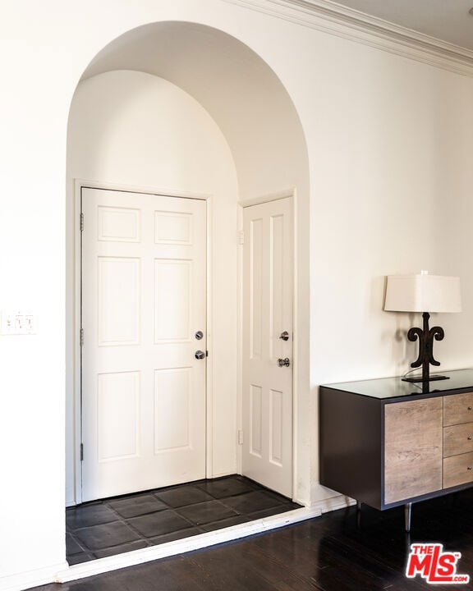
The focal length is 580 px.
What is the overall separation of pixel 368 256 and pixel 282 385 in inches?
37.7

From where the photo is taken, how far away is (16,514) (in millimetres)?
2492

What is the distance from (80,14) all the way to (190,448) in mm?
2641

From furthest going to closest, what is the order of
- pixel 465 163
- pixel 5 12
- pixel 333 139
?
pixel 465 163 → pixel 333 139 → pixel 5 12

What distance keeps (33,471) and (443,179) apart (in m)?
3.16

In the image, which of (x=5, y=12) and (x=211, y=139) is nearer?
(x=5, y=12)

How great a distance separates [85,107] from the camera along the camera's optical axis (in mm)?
3443

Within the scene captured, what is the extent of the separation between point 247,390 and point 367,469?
3.69 ft

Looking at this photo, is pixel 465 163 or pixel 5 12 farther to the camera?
pixel 465 163

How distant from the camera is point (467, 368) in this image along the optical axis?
413 cm

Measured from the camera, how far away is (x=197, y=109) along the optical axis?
3.86 meters

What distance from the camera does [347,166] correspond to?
11.5ft

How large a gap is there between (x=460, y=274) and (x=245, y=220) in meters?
1.58

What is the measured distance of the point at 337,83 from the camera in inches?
137

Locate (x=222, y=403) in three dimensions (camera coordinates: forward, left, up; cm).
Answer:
(398, 10, -74)

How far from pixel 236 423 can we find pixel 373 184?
1.85 m

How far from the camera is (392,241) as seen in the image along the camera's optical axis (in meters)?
3.72

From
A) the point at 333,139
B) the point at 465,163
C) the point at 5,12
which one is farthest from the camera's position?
the point at 465,163

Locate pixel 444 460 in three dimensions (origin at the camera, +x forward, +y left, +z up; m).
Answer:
(3.23, -1.16, -0.92)

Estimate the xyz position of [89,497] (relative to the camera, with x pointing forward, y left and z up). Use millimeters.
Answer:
(3475, 877, -1211)

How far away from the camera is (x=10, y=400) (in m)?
2.49

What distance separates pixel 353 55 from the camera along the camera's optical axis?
11.6 ft
